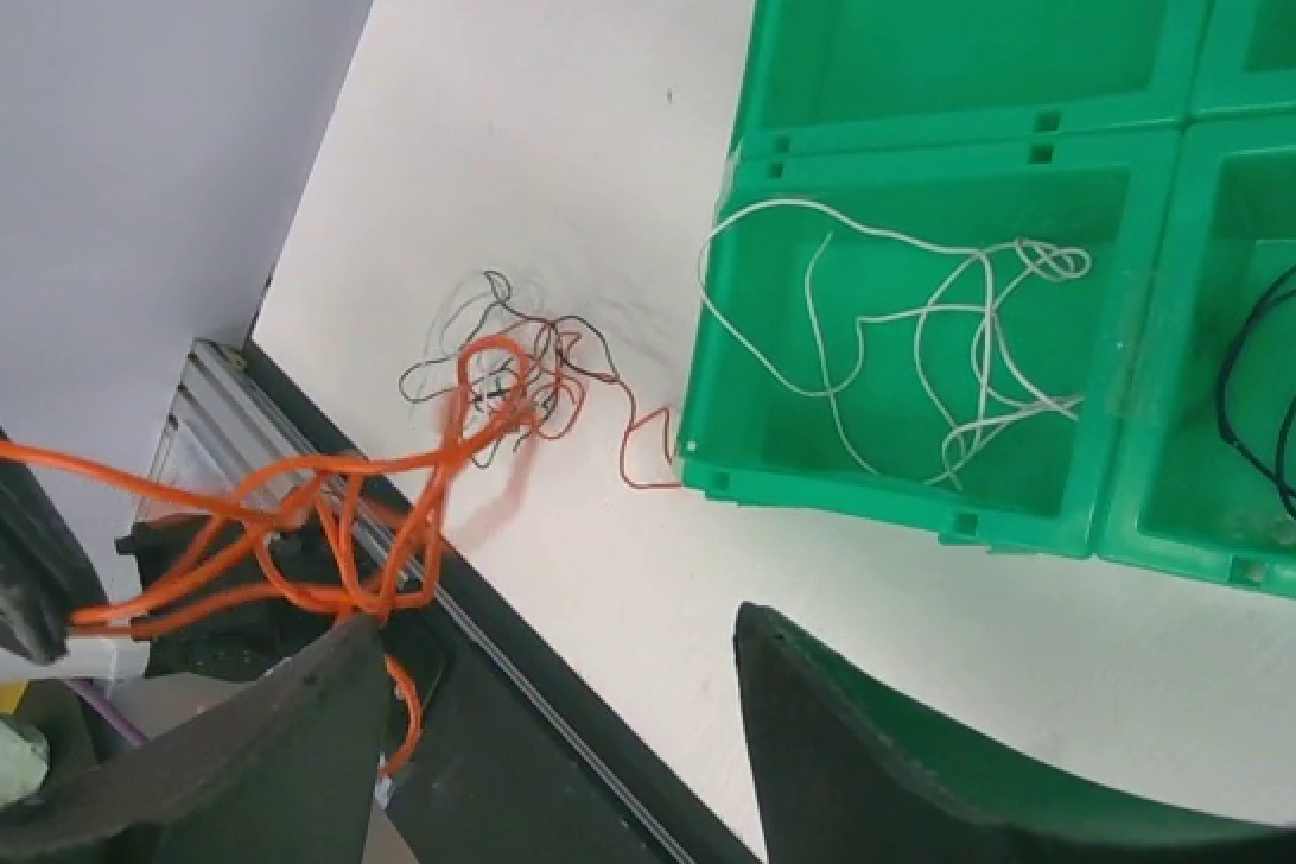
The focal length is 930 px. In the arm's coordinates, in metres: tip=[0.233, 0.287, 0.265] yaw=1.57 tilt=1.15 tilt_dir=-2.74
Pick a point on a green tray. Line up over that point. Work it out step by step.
Green tray: pixel (891, 41)
Going straight down, the gripper lands at: (1025, 624)
Offset right in the picture ~ -0.037 m
Offset up in the picture ~ 0.243 m
Picture right, in the arm's axes = (cos(yaw), sin(yaw)) = (cos(1.57), sin(1.57)) = (0.001, 1.000)
Picture up, in the arm's axes = (-sin(yaw), cos(yaw)) = (-1.000, 0.001)
Move = offset right * picture right + offset up * picture up = -0.037 * (0.001, 1.000) + 0.243 * (-1.000, 0.001) = (-0.243, -0.037) m
Goal = tip + move = (0.233, 0.287) + (-0.243, -0.037) = (-0.010, 0.250) m
Distance to move = sqrt((-0.243)**2 + (-0.037)**2) = 0.246 m
Lined up already (within 0.02 m)? 0.246 >= 0.02, so no
